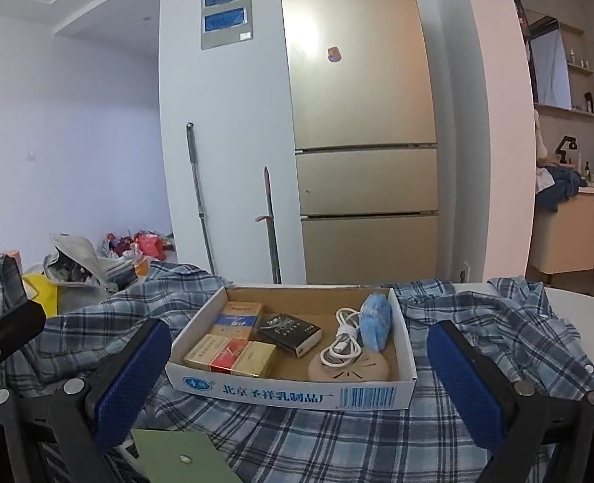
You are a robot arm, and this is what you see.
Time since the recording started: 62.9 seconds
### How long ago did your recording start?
62.9 seconds ago

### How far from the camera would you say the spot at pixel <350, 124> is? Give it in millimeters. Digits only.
1031

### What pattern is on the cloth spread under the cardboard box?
Plaid

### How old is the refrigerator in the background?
I can't tell the refrigerator's age from this photo.

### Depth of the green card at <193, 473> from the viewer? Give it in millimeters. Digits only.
162

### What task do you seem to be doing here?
Sorting small items in a box

